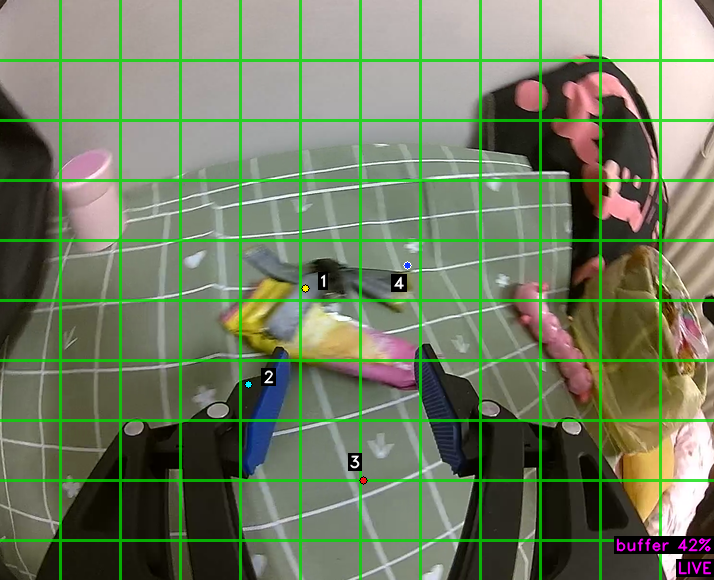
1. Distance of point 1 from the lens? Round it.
18 centimeters
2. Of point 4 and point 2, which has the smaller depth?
Point 2
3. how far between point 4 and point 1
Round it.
11 centimeters
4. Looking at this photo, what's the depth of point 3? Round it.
14 centimeters
